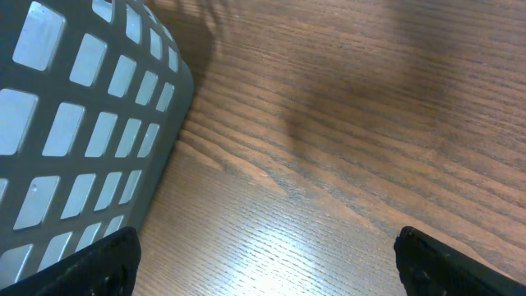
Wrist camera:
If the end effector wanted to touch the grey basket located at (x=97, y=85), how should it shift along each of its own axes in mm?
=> left: 77 mm; up: 44 mm; forward: 53 mm
